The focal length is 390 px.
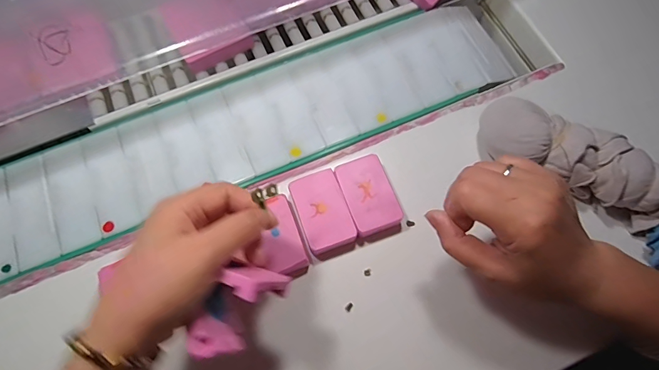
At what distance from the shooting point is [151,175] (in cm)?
38.4

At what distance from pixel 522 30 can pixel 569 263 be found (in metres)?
0.33

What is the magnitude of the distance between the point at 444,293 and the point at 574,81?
647 mm

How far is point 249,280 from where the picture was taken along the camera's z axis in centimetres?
23.2

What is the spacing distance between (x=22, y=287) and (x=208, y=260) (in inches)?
10.04

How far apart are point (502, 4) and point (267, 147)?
1.141 feet

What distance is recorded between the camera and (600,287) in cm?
25.6

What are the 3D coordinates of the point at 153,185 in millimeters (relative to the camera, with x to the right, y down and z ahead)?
(-173, 1, 381)

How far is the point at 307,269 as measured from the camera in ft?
1.17

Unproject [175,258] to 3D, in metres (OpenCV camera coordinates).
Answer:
(-0.086, 0.041, 0.217)

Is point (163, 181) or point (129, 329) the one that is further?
point (163, 181)

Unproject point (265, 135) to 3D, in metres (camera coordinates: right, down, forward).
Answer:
(-0.066, -0.051, 0.396)

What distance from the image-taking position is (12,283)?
0.36 meters

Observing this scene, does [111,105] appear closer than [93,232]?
No

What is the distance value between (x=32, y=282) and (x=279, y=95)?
0.29 m

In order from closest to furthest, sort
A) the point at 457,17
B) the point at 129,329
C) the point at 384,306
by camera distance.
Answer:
the point at 129,329 < the point at 384,306 < the point at 457,17

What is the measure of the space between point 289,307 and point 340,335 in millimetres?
51

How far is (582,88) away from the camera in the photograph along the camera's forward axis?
770 millimetres

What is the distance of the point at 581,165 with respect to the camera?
33.6cm

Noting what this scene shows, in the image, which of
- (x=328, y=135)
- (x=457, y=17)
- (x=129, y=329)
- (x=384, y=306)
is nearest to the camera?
(x=129, y=329)

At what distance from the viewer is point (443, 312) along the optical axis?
348mm

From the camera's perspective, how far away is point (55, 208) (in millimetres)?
375
